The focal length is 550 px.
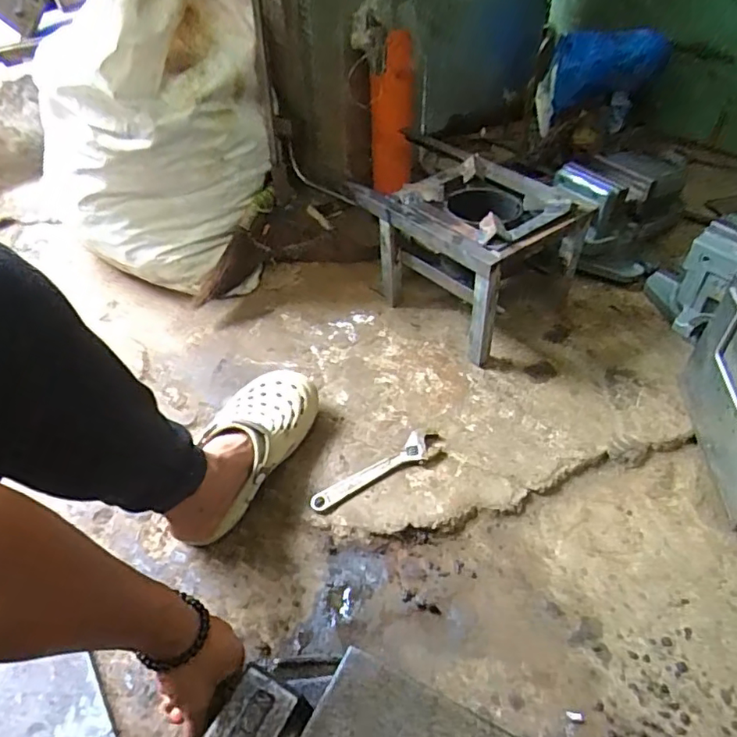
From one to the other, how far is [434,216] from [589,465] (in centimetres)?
42.4

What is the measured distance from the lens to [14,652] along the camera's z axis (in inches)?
12.56

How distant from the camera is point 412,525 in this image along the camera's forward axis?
69.4 centimetres

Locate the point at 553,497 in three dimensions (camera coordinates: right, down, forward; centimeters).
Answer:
(24.4, 17.0, 72.6)

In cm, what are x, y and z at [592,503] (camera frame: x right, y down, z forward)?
(29.5, 17.7, 72.6)

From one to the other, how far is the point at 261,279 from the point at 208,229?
136 millimetres

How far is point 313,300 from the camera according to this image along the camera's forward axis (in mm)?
1043

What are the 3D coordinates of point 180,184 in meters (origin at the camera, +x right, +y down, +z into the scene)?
(-0.321, -0.314, 0.943)

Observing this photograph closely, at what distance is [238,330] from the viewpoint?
99.9cm

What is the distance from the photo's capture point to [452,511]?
0.700 m

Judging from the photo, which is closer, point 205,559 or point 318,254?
point 205,559

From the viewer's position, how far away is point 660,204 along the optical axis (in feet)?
3.458

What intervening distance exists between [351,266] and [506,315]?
33.3 centimetres

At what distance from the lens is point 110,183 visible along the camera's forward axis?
952 mm

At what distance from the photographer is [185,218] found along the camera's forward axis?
98.4 centimetres

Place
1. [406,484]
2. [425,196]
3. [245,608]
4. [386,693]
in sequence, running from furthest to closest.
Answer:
1. [425,196]
2. [406,484]
3. [245,608]
4. [386,693]

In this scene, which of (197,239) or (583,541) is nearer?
(583,541)

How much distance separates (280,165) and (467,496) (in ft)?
2.440

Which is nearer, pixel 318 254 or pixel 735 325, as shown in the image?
pixel 735 325

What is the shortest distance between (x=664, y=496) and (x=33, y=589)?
72.0cm

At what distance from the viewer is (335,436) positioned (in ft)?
2.643

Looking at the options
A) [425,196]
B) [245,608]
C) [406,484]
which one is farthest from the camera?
[425,196]

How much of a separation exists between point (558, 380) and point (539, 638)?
385 millimetres
